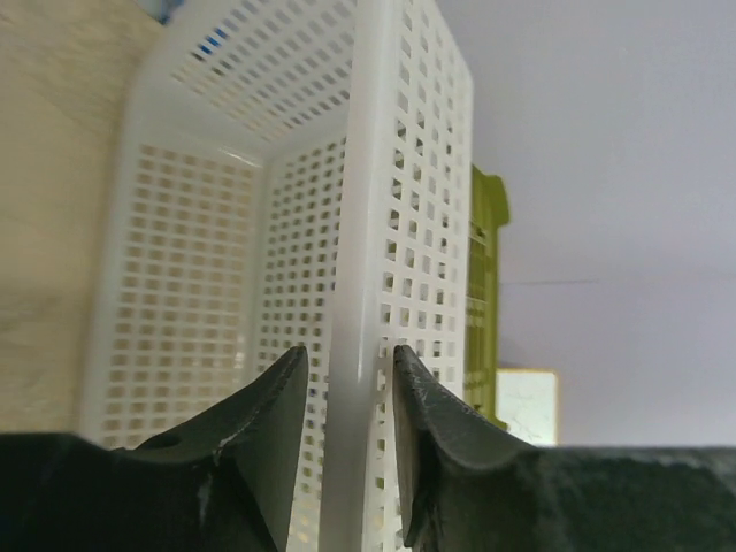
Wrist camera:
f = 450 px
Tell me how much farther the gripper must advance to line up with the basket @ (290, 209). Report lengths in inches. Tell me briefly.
6.6 in ahead.
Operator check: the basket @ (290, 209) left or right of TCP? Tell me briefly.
Left, that's it.
